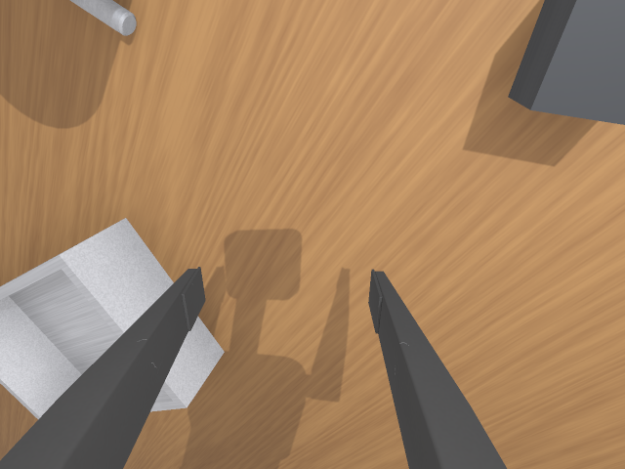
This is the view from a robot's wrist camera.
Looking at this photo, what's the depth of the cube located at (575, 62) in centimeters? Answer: approximately 9 centimetres
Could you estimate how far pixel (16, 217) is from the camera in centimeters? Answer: approximately 25 centimetres
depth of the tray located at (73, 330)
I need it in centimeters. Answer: approximately 29 centimetres
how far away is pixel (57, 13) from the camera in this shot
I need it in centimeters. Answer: approximately 16 centimetres
